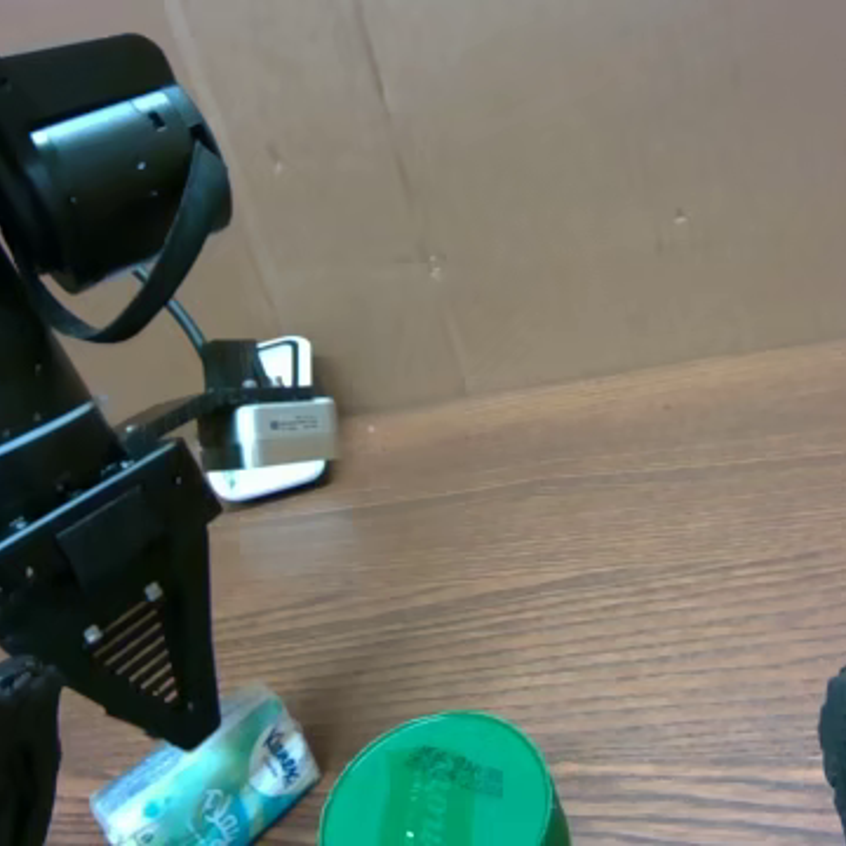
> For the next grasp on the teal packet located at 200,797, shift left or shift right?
Left.
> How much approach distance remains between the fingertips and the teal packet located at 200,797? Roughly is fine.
5 in.
